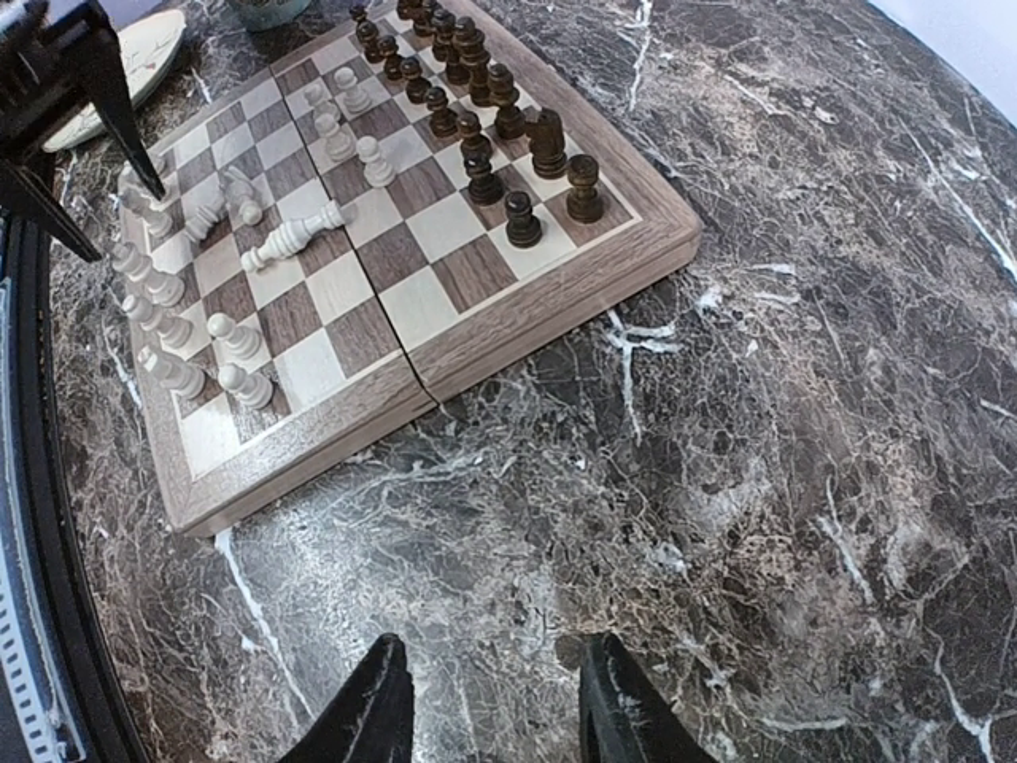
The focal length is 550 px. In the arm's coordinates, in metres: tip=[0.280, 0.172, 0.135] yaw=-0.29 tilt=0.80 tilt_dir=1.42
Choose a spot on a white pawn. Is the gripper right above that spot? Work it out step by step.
White pawn: at (248, 388)
Where the gripper would land: (540, 612)
Error right in the image ≈ -0.122 m
Error up in the image ≈ 0.092 m
Image right, in the arm's axes = (cos(yaw), sin(yaw)) = (cos(-0.29), sin(-0.29)) = (0.958, -0.286)
Image up, in the arm's axes = (-sin(yaw), cos(yaw)) = (0.286, 0.958)
Move = error right × image right + error up × image up = -0.122 × (0.958, -0.286) + 0.092 × (0.286, 0.958) = (-0.091, 0.123) m
Goal = tip + move = (0.280, 0.172) + (-0.091, 0.123) = (0.189, 0.295) m
Length of the move = √((-0.091)² + 0.123²) = 0.153 m
Lined up (within 0.02 m)? 0.153 ≥ 0.02, so no
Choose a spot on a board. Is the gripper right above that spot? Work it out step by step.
Board: at (404, 305)
Where the gripper would land: (540, 612)
Error right in the image ≈ -0.055 m
Error up in the image ≈ 0.131 m
Image right, in the arm's axes = (cos(yaw), sin(yaw)) = (cos(-0.29), sin(-0.29)) = (0.958, -0.286)
Image up, in the arm's axes = (-sin(yaw), cos(yaw)) = (0.286, 0.958)
Move = error right × image right + error up × image up = -0.055 × (0.958, -0.286) + 0.131 × (0.286, 0.958) = (-0.015, 0.141) m
Goal = tip + move = (0.280, 0.172) + (-0.015, 0.141) = (0.265, 0.313) m
Length of the move = √((-0.015)² + 0.141²) = 0.142 m
Lined up (within 0.02 m)? 0.142 ≥ 0.02, so no
